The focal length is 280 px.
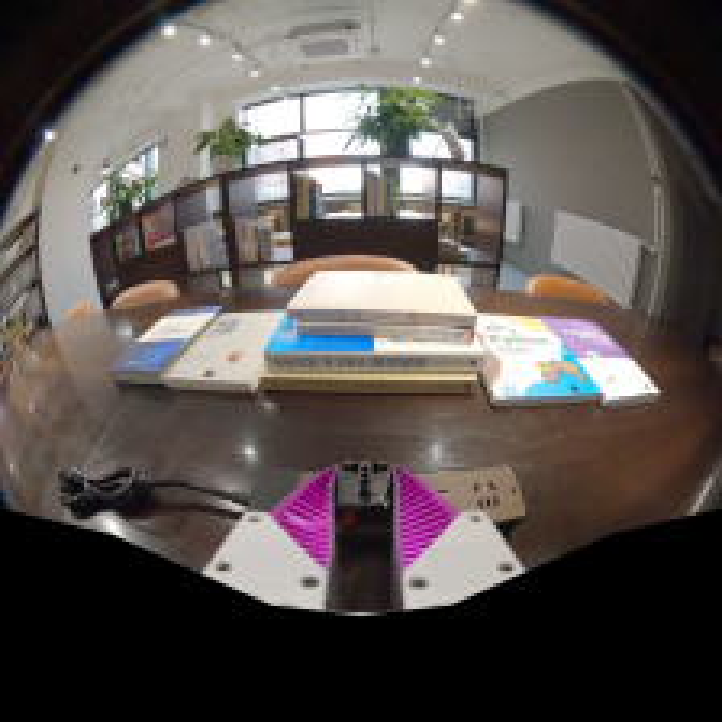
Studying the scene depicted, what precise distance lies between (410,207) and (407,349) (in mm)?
5104

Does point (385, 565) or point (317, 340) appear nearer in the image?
point (385, 565)

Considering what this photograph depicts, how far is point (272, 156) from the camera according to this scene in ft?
14.72

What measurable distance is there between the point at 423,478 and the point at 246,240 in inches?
64.86

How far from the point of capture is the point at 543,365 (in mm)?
358

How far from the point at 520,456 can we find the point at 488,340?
0.22 meters

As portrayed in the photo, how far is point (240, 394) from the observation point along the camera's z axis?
0.34m

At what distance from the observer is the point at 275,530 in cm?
8.5

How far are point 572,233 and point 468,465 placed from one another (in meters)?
3.50

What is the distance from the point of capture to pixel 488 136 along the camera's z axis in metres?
3.74

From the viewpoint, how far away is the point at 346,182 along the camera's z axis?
4493 millimetres

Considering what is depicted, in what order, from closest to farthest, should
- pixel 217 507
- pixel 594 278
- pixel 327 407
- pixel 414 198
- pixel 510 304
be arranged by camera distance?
pixel 217 507 < pixel 327 407 < pixel 510 304 < pixel 594 278 < pixel 414 198

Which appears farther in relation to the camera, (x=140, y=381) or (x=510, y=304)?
(x=510, y=304)

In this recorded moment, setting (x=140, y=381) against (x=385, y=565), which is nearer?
(x=385, y=565)

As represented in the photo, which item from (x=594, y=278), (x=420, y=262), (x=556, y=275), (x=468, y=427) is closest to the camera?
(x=468, y=427)

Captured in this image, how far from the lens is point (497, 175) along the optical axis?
3.982 ft

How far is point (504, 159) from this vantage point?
3.50 meters

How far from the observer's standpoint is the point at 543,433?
267 mm

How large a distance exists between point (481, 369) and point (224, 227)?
160.9cm

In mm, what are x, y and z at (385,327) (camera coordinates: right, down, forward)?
(29, -40, 342)

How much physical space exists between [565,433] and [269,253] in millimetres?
1702

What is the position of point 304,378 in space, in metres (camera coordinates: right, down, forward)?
(-0.069, 0.022, 0.336)

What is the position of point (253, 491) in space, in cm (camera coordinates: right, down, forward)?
(-8.7, 10.5, 19.6)
